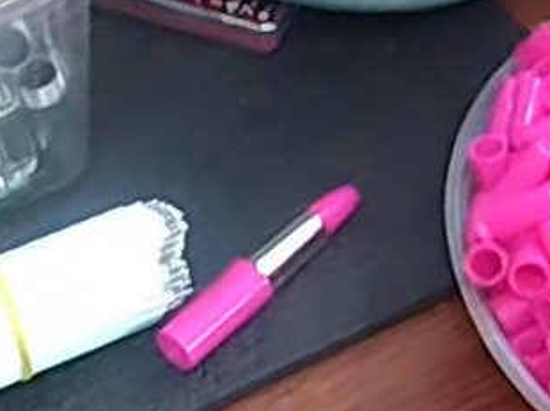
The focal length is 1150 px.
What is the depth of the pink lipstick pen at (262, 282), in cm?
42.4
